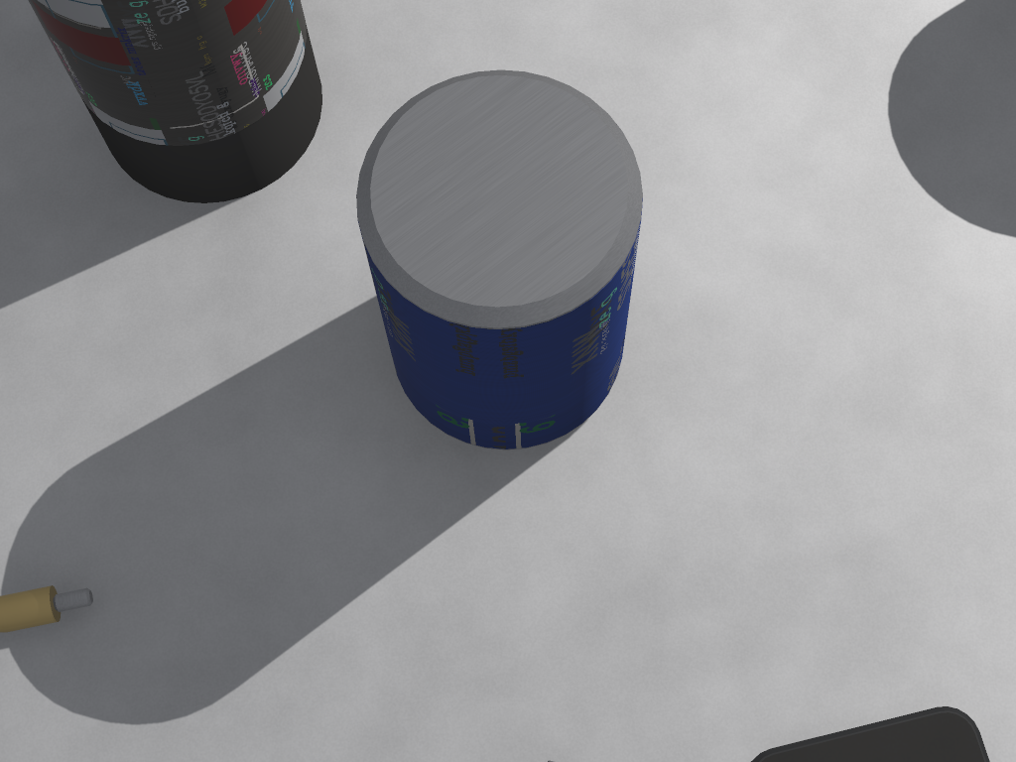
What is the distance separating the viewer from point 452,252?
393 millimetres

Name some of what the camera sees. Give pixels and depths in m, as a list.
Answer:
- plug [39, 607]: 0.465 m

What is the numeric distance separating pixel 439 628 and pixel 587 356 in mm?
100

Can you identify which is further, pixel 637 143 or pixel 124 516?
pixel 637 143

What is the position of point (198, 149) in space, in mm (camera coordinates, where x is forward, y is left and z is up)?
(488, 97, 72)

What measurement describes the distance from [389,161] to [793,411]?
0.165 m

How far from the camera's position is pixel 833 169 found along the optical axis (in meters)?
0.522

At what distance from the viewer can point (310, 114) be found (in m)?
0.518

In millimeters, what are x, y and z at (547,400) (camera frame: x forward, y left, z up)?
(448, -11, -6)

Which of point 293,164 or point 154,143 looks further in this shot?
point 293,164

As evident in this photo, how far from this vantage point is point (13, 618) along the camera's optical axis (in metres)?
0.465

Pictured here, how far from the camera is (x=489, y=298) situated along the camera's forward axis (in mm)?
389

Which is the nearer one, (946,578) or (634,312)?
(946,578)

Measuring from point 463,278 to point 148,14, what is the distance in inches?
4.52

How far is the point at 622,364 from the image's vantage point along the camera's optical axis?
50.0 cm

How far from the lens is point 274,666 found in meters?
0.469

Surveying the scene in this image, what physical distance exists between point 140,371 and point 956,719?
10.73 inches

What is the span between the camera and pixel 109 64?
0.443 meters
